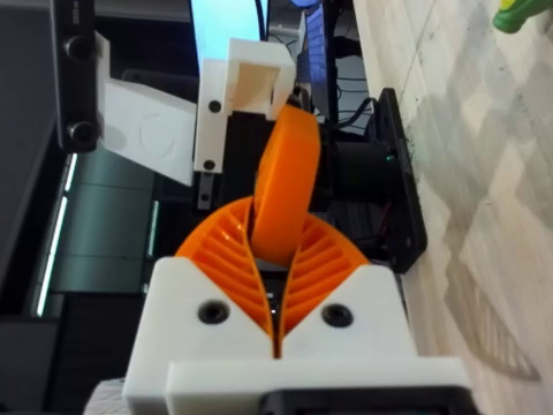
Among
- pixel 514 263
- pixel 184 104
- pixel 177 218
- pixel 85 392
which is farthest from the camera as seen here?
pixel 177 218

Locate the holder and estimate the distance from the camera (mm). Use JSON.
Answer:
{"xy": [248, 84], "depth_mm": 226}

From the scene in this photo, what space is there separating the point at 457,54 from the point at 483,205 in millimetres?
126

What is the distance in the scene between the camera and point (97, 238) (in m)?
4.070

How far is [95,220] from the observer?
13.514 ft

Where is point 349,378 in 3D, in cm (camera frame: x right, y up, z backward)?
(1.7, -4.0, -10.1)

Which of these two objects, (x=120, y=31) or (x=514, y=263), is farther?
(x=120, y=31)

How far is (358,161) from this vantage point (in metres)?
0.405

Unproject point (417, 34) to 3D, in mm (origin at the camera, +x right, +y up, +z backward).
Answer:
(138, 171, -416)

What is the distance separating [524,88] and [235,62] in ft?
0.559

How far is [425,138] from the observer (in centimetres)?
38.5

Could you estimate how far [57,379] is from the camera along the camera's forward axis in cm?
170.7

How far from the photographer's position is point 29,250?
235.4 centimetres

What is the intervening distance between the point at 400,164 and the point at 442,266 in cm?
11.5

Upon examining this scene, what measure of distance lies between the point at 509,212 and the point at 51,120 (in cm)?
278.0

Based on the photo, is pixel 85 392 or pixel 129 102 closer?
pixel 129 102

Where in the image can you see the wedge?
(285, 183)

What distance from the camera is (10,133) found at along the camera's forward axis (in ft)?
8.012

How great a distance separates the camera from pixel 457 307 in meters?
0.314
